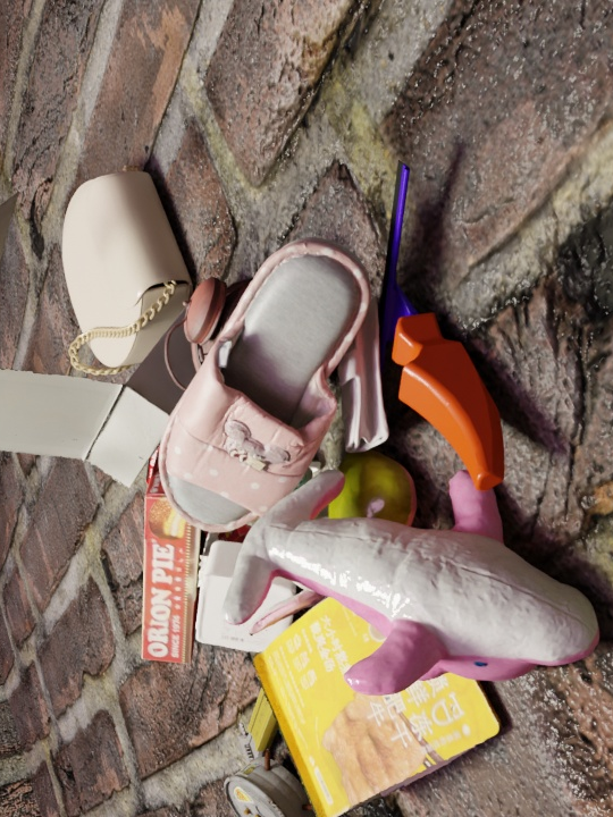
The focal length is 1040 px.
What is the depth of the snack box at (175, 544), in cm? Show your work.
Edge pixels: (156, 451), (149, 660)
Physical span ≈ 23.0 cm
Span in pixels = √((156 − 149)² + (660 − 451)²) = 209 px
Depth = focal length × physical span ÷ span in pixels = 1040 × 23.0 ÷ 209 = 114.4 cm
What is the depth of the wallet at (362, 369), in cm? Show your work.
Edge pixels: (368, 309), (380, 445)
Physical span ≈ 10.7 cm
Span in pixels = √((380 − 368)² + (445 − 309)²) = 137 px
Depth = focal length × physical span ÷ span in pixels = 1040 × 10.7 ÷ 137 = 81.2 cm
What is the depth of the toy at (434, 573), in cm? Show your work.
Edge pixels: (223, 608), (594, 608)
Physical span ≈ 26.4 cm
Span in pixels = 594 − 223 = 371 px
Depth = focal length × physical span ÷ span in pixels = 1040 × 26.4 ÷ 371 = 74.0 cm
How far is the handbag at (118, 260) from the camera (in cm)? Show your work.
Edge pixels: (118, 172), (133, 366)
Physical span ≈ 22.8 cm
Span in pixels = √((133 − 118)² + (366 − 172)²) = 195 px
Depth = focal length × physical span ÷ span in pixels = 1040 × 22.8 ÷ 195 = 121.6 cm
